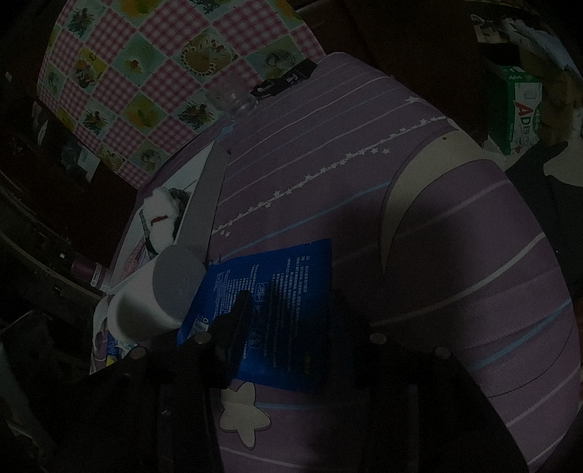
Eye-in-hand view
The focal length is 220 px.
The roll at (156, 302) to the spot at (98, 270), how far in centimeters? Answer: 39.0 cm
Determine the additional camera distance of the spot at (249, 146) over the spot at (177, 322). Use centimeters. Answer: 15.3 cm
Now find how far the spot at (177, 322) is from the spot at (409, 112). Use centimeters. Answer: 27.8 cm
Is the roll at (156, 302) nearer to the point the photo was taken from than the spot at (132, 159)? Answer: yep
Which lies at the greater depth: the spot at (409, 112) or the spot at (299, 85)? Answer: the spot at (299, 85)
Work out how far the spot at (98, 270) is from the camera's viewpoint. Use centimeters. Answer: 36.2 cm
